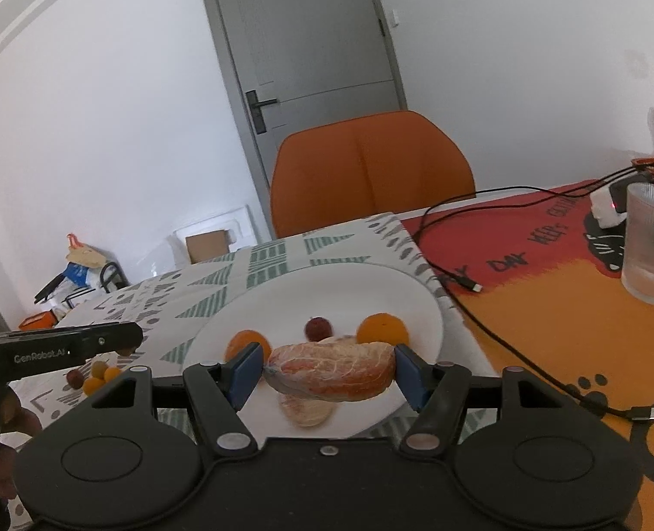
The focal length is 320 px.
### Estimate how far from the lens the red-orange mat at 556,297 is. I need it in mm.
251 mm

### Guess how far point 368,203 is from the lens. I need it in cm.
76.3 cm

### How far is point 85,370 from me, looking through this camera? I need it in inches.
12.2 in

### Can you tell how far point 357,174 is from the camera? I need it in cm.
75.3 cm

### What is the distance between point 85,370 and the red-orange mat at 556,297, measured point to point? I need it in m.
0.542 m

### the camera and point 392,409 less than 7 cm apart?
no

